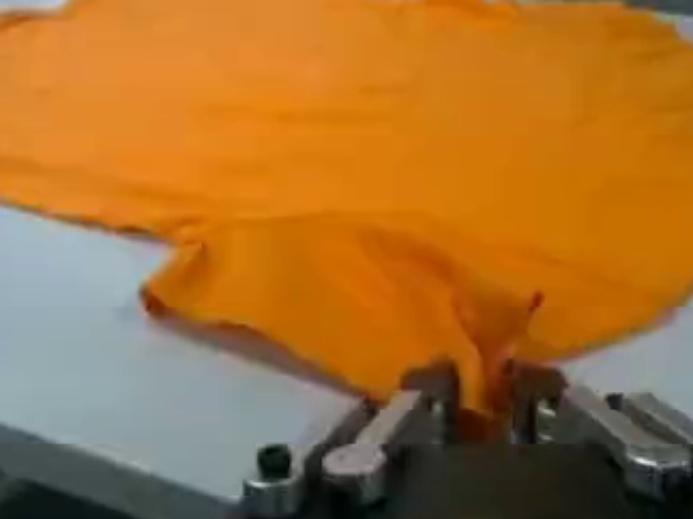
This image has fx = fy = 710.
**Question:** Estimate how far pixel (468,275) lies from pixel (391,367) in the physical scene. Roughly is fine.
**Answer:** Looks like 47 millimetres.

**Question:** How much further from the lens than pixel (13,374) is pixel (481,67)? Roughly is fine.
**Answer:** Looks like 232 millimetres.

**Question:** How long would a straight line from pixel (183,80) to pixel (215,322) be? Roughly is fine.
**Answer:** roughly 257 millimetres

